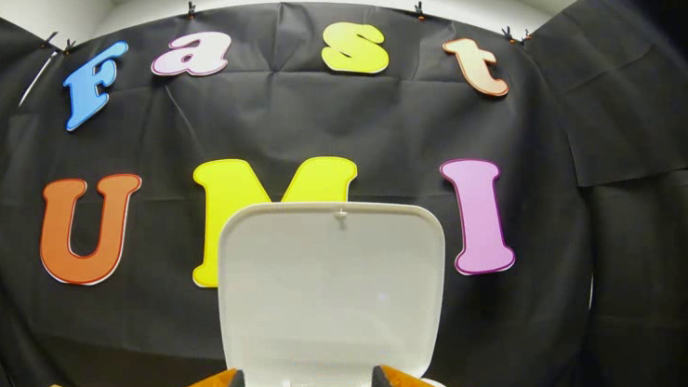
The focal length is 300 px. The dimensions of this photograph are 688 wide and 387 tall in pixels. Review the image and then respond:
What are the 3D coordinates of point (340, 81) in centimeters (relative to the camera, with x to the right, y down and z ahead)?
(-0.1, -32.3, 70.4)

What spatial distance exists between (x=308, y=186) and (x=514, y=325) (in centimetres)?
60.9

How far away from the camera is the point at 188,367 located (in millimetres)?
415

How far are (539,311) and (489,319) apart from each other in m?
0.157

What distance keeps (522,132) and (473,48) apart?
36.8 centimetres

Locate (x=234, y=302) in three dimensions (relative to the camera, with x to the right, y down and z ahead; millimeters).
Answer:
(-81, 90, 195)

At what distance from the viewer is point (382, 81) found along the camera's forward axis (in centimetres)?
73.2

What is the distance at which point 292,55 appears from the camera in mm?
694

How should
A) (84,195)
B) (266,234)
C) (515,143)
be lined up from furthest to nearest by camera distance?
(515,143)
(84,195)
(266,234)

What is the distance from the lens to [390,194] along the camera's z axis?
623 mm

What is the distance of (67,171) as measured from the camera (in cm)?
49.3

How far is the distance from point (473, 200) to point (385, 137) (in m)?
0.256

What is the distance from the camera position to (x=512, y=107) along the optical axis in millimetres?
749

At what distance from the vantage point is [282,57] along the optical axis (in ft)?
2.251

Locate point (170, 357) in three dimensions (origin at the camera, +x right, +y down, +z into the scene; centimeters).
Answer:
(-33.2, 34.6, 41.4)

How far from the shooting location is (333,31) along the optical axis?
0.734m

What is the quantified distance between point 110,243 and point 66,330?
0.875 ft

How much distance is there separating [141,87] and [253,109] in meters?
0.315

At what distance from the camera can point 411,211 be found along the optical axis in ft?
0.757

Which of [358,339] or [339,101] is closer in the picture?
[358,339]

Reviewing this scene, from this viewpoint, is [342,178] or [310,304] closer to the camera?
[310,304]

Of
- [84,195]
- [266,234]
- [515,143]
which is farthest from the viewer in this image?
[515,143]

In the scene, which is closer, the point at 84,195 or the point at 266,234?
the point at 266,234
